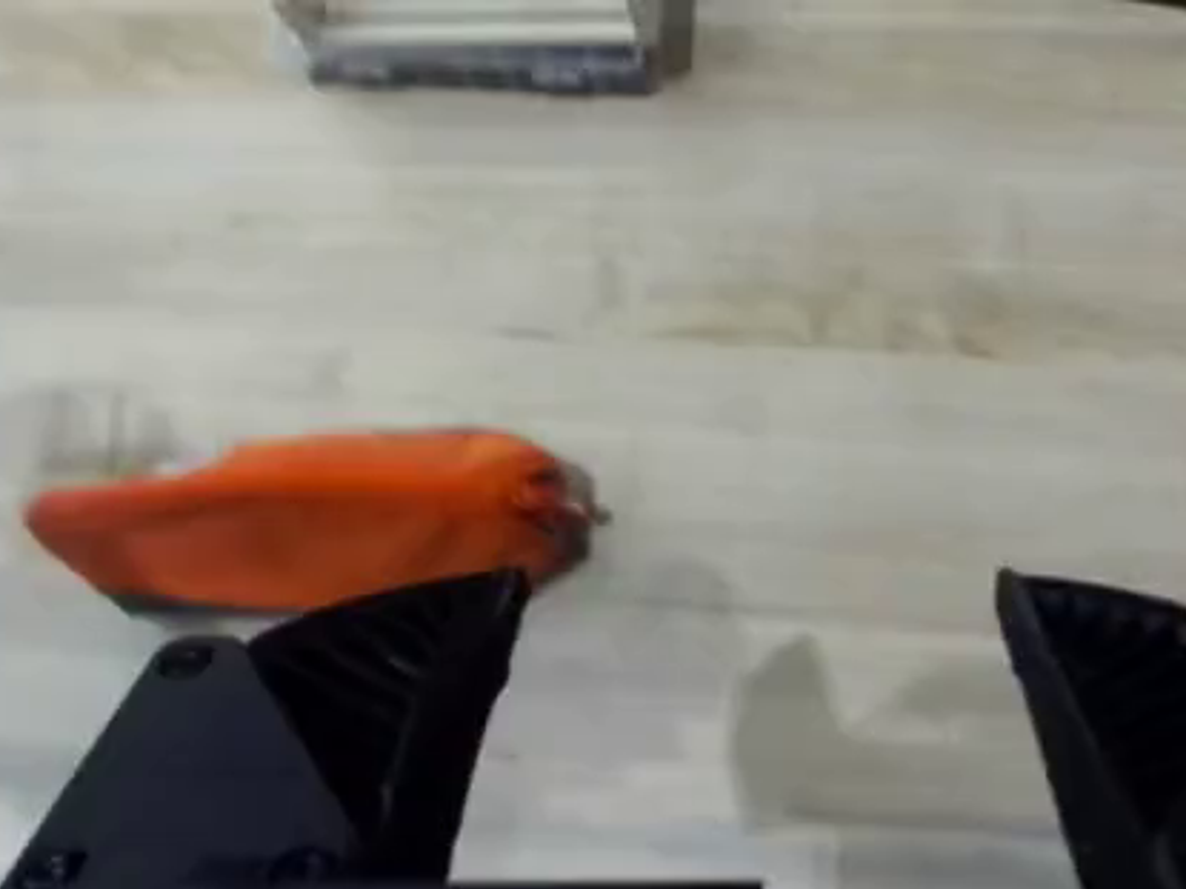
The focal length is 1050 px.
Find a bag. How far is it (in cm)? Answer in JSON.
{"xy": [292, 515], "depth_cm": 45.7}
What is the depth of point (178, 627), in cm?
52.0
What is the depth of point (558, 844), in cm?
48.3
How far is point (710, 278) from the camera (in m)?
0.535
